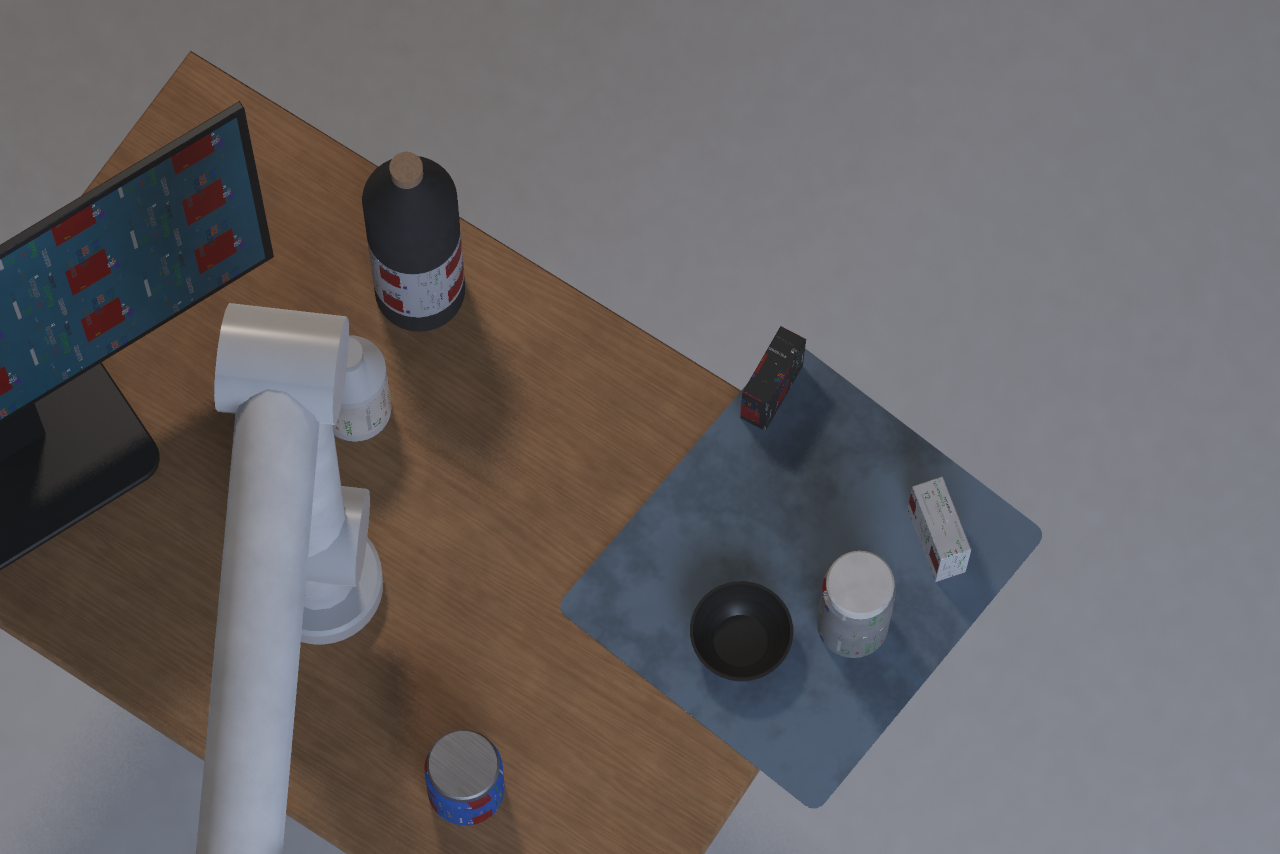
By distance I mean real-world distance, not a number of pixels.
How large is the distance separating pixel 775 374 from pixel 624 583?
0.24m

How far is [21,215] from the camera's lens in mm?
5156

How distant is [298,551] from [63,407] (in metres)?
0.69

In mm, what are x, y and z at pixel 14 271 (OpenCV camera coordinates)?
(-542, -135, 3779)

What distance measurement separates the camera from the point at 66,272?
3.85 metres

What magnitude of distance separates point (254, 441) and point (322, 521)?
0.31 m

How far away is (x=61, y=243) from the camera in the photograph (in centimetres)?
378.9

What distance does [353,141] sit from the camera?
5190 millimetres

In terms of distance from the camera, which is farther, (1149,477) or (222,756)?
(1149,477)

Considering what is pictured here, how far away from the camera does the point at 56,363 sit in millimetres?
4015

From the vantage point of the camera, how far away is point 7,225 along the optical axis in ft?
16.90

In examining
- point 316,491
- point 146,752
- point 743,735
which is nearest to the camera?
point 316,491

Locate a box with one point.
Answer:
(939, 529)

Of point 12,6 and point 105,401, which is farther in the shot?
point 12,6

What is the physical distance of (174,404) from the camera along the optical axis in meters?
4.20

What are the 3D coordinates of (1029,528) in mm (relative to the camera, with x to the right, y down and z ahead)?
(371, 97, 4162)

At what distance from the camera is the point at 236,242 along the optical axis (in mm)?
4027

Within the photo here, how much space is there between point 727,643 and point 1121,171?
50.31 inches
